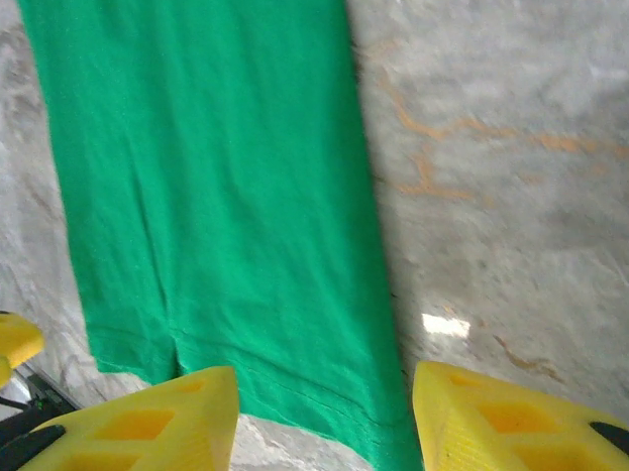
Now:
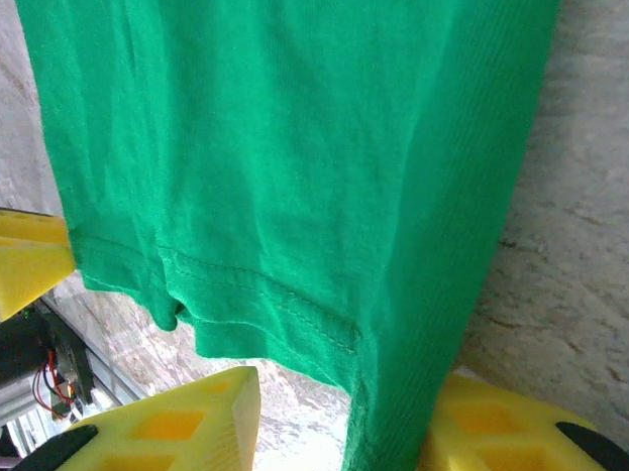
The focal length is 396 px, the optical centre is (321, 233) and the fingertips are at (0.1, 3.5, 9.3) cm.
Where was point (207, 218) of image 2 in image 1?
[198, 307]
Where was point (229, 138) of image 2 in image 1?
[207, 252]
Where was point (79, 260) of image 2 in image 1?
[94, 348]
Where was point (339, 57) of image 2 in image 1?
[264, 204]
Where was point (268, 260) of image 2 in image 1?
[236, 335]
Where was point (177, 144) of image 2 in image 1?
[175, 257]
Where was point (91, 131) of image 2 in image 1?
[105, 245]
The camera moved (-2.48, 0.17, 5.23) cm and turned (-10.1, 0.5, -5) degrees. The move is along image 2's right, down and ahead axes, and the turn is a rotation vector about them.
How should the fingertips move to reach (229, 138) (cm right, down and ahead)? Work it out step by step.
In image 1: (207, 252)
Lens distortion: small
Corrected for the turn = (207, 252) rotated by (10.1, -0.5, 5) degrees = (204, 172)
Disparity in y = 172 - 138 = 34 px
Pixels from centre = 172 - 233 = -61 px
Depth = (focal length * move down - pixels from centre * move ahead) / disparity = (396 * 0.17 - (-61) * 5.23) / 34 = (67.32 - (-319.03)) / 34 = 386.35 / 34 = 11.4 cm
Right of the camera = (x - centre x) * depth / focal length = (229 - 321) * 11.4 / 396 = -2.6 cm
Down from the camera = (y - centre y) * depth / focal length = (138 - 233) * 11.4 / 396 = -2.7 cm
Offset = (right, down, depth) - fingertips = (-2.6, -2.7, 11.4) - (0.1, 3.5, 9.3) = (-2.7, -6.2, 2.1) cm
Between the fingers? no
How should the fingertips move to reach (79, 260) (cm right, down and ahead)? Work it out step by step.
In image 1: (94, 348)
Lens distortion: small
Corrected for the turn = (94, 348) rotated by (10.1, -0.5, 5) degrees = (90, 256)
Disparity in x = 90 - 79 = 11 px
Pixels from centre = 90 - 321 = -231 px
Depth = (focal length * move right - pixels from centre * move ahead) / disparity = (396 * (-2.48) - (-231) * 5.23) / 11 = (-982.08 - (-1208.13)) / 11 = 226.05 / 11 = 20.6 cm
Right of the camera = (x - centre x) * depth / focal length = (79 - 321) * 20.6 / 396 = -12.6 cm
Down from the camera = (y - centre y) * depth / focal length = (260 - 233) * 20.6 / 396 = 1.4 cm
Offset = (right, down, depth) - fingertips = (-12.6, 1.4, 20.6) - (0.1, 3.5, 9.3) = (-12.7, -2.1, 11.3) cm
Between the fingers? no
